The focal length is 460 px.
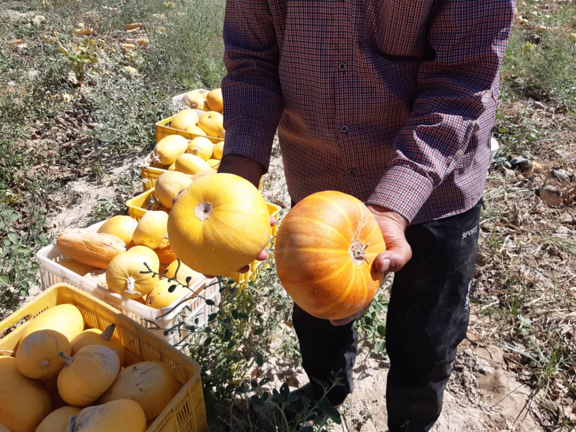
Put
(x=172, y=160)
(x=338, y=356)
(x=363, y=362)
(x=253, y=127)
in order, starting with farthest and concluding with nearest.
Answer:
(x=172, y=160), (x=363, y=362), (x=338, y=356), (x=253, y=127)

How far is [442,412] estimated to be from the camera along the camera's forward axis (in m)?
2.57

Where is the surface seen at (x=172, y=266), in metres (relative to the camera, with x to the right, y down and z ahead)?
(-0.68, 0.30, 2.72)

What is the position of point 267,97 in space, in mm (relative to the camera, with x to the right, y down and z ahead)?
(-85, -481, 1869)

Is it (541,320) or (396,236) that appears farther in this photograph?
(541,320)

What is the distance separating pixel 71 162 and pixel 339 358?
3784mm

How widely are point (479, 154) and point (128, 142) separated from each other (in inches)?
160

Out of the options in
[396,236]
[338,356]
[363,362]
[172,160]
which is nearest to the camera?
[396,236]

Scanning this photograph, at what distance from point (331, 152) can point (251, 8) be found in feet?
2.06

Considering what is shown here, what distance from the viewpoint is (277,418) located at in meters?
2.36

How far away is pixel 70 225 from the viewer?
393cm

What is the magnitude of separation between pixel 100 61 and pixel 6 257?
13.2ft

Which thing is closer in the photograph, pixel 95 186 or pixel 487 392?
pixel 487 392

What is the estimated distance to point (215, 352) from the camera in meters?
2.39

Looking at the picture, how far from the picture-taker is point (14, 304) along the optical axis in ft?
9.11

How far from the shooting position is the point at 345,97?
65.8 inches

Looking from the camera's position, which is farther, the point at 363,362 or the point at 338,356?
the point at 363,362

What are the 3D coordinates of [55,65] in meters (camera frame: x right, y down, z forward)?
(-2.94, -1.91, 5.84)

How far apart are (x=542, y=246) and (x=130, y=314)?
3088mm

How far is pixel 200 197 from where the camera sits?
1583 millimetres

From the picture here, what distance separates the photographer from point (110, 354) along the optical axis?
1808mm

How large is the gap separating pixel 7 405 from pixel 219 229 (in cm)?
104

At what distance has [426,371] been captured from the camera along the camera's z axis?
79.3 inches
